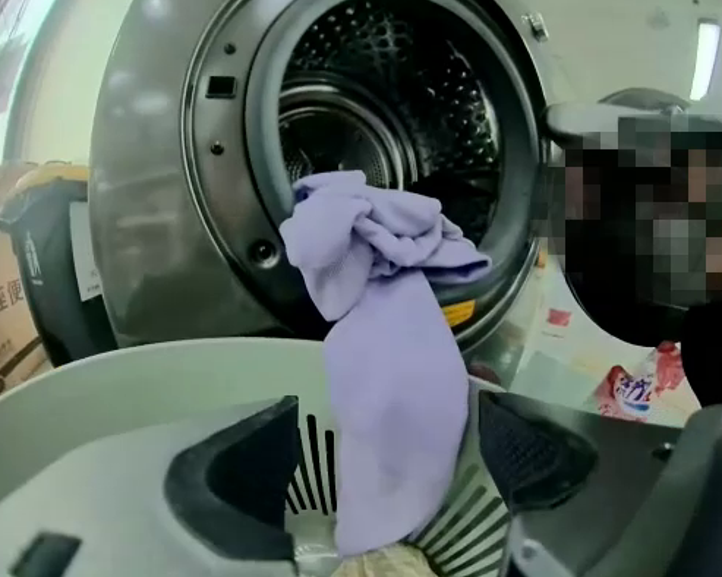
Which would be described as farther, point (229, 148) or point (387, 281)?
point (387, 281)

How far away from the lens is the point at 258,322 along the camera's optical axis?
0.477 ft

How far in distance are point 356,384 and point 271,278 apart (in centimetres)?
9.0

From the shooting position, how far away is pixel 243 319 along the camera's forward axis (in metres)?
0.14

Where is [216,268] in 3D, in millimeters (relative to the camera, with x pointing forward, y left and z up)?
(127, 91, 12)

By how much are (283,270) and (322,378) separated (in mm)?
78

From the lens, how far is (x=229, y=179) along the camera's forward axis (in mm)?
121

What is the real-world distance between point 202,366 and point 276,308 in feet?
0.21

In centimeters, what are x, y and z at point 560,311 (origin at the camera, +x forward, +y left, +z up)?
(55.6, -64.3, -7.7)

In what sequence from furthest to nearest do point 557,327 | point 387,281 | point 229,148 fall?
point 557,327 > point 387,281 > point 229,148

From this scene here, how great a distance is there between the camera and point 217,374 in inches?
5.11

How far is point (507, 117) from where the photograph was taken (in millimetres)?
266

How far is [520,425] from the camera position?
0.05 m

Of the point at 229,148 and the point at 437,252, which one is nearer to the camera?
the point at 229,148

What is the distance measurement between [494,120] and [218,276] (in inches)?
19.07

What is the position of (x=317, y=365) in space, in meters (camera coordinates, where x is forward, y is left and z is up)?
(0.136, 0.028, -0.049)

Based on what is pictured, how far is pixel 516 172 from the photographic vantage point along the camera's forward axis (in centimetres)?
30.1

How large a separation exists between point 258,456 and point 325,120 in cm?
69.2

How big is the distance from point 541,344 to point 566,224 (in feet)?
1.69

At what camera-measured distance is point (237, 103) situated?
10.9 cm

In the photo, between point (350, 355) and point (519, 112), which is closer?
point (350, 355)

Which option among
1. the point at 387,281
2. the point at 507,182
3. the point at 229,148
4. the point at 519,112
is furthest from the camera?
the point at 507,182

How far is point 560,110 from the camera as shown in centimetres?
8.8
